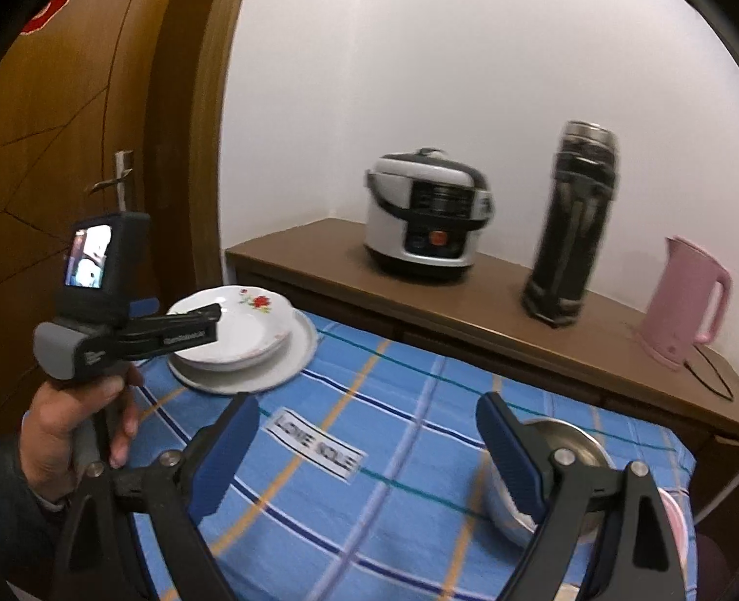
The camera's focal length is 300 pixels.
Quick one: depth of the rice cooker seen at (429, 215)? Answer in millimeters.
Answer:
approximately 421mm
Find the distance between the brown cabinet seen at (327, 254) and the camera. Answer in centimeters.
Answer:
approximately 55.6cm
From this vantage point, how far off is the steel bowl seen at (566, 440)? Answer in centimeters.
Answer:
approximately 20.3cm
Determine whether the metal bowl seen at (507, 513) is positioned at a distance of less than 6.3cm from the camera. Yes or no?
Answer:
no
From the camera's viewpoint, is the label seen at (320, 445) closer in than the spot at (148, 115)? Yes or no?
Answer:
yes
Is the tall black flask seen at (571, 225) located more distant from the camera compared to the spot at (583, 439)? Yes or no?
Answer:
yes
